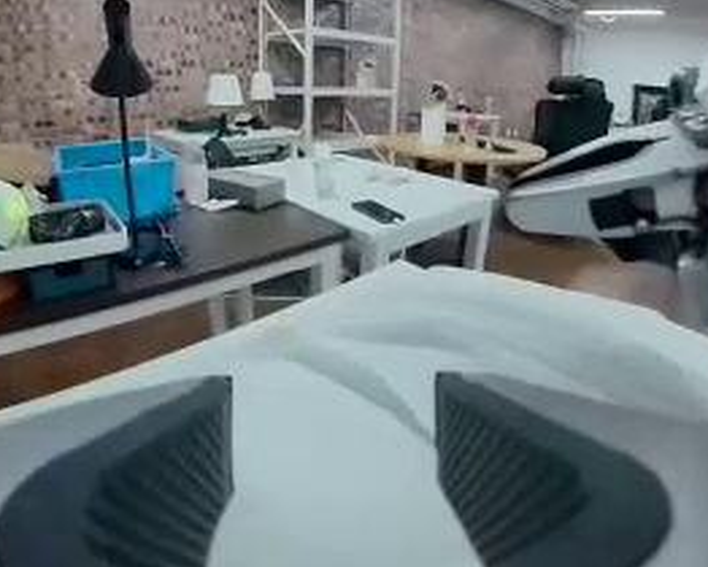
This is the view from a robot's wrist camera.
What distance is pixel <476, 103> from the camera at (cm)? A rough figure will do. Roughly 497 cm from the viewpoint.
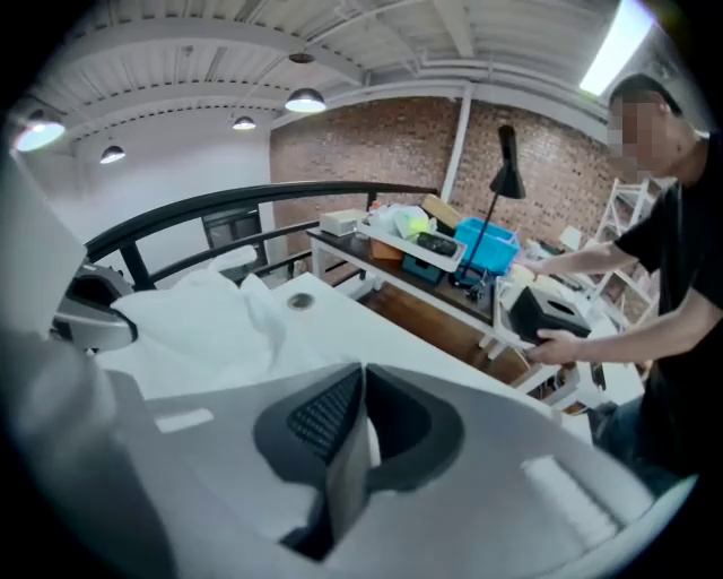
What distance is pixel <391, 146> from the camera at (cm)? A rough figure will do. Roughly 234 cm from the viewpoint.
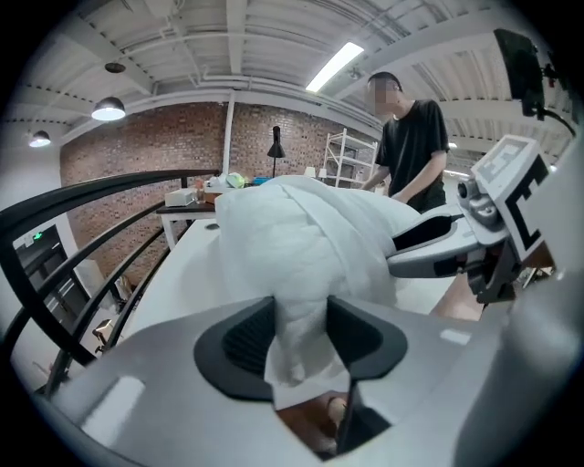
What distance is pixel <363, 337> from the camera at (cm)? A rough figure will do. Roughly 6 cm from the viewpoint.
